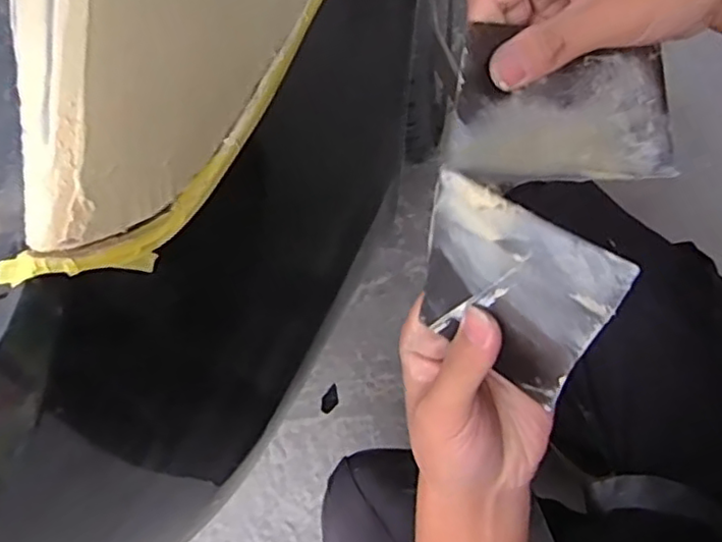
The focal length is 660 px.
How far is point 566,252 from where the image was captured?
22.0 centimetres

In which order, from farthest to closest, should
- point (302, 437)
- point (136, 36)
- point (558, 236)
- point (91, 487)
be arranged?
point (302, 437) → point (91, 487) → point (136, 36) → point (558, 236)

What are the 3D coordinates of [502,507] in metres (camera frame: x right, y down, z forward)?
(0.075, 0.125, 0.345)

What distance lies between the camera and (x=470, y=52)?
0.298 metres

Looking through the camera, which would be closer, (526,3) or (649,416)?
(526,3)

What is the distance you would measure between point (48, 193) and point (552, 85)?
0.751 ft

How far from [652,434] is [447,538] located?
0.896 feet

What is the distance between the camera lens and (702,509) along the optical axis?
0.499 m

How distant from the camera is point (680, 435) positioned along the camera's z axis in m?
0.528

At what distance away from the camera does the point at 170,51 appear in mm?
319

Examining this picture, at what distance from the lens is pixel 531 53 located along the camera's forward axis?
292mm

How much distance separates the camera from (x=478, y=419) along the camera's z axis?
303mm

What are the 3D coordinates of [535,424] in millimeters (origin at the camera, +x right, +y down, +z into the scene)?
(88, 77, 327)

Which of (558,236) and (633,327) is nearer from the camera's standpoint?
(558,236)

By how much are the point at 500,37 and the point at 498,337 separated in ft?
0.461

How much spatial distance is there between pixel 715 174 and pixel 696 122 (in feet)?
0.322

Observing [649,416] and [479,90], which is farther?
[649,416]

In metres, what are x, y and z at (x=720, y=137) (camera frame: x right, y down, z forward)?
(0.626, -0.232, 1.092)

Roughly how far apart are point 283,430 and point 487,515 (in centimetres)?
65.2

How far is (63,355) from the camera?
452 mm

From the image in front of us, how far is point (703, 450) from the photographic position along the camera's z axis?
1.716 feet

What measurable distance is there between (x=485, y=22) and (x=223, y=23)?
5.58 inches

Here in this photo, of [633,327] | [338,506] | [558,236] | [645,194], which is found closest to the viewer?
[558,236]
